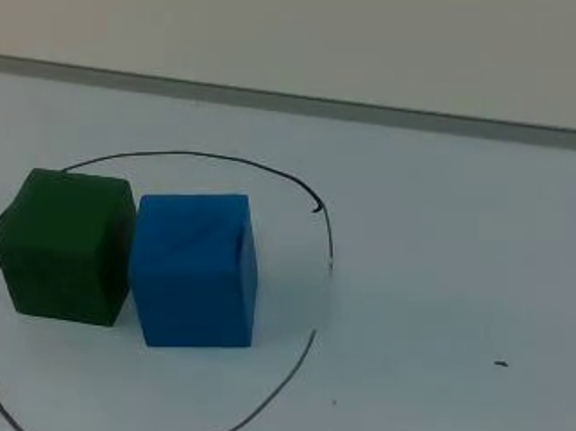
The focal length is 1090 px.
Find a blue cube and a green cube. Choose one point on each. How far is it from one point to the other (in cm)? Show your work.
Blue cube: pixel (194, 270), depth ≈ 45.6 cm
Green cube: pixel (67, 245), depth ≈ 47.7 cm
Gap across the image ≈ 5.8 cm
Depth gap = 47.7 - 45.6 = 2.1 cm
Total distance = √(gap across the image² + depth gap²) = √(5.8² + 2.1²) = 6.2 cm
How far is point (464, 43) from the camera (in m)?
0.647
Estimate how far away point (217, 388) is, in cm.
48.2
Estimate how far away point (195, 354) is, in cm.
49.6
